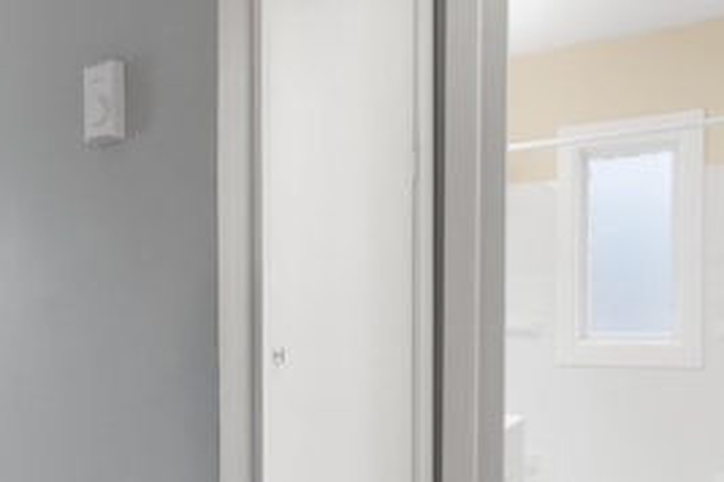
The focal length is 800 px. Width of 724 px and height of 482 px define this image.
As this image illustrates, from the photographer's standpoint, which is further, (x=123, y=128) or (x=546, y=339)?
(x=546, y=339)

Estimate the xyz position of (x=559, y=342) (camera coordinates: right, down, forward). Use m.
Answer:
(0.94, 0.51, 3.98)

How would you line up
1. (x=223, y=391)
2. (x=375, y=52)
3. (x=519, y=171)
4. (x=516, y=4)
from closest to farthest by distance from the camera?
(x=223, y=391)
(x=375, y=52)
(x=516, y=4)
(x=519, y=171)

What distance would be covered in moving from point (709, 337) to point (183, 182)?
122 inches

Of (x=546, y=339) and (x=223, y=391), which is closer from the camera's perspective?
(x=223, y=391)

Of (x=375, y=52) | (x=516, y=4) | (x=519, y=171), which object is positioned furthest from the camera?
(x=519, y=171)

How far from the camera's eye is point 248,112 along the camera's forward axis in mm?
1260

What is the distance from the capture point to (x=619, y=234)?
4.00 meters

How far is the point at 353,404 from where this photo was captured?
1.56 m

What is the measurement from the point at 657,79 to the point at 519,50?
64 centimetres

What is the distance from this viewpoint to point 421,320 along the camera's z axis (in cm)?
185

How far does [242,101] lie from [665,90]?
304cm

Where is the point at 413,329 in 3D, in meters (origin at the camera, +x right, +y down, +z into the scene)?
(0.11, 0.21, 1.84)

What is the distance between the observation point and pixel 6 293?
1.37 metres

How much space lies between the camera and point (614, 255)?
3.99 m

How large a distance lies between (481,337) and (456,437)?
0.24m

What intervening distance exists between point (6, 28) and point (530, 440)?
10.6 feet

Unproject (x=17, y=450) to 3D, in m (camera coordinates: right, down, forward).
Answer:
(-0.61, 0.37, 1.33)

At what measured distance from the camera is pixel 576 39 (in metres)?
3.96

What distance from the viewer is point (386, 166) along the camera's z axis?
1751mm

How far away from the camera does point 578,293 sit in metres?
3.98

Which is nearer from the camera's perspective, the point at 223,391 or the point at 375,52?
the point at 223,391

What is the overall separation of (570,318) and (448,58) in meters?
2.31
